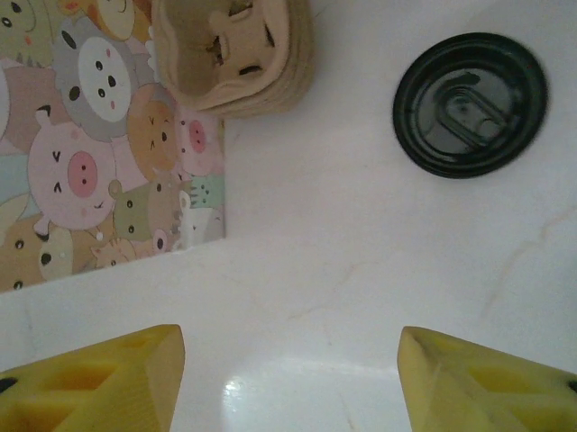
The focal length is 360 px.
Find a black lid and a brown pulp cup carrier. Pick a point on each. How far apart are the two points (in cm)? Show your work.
Black lid: at (470, 108), depth ~ 23.8 cm
Brown pulp cup carrier: at (221, 56), depth ~ 29.1 cm
Offset in the image plane ~ 18.8 cm
Depth offset = 29.1 - 23.8 = 5.3 cm
Straight-line distance = sqrt(offset in the image plane**2 + depth offset**2) = sqrt(18.8**2 + 5.3**2) = 19.5 cm
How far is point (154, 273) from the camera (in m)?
0.403
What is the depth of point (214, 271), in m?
0.368
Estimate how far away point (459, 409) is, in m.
0.063
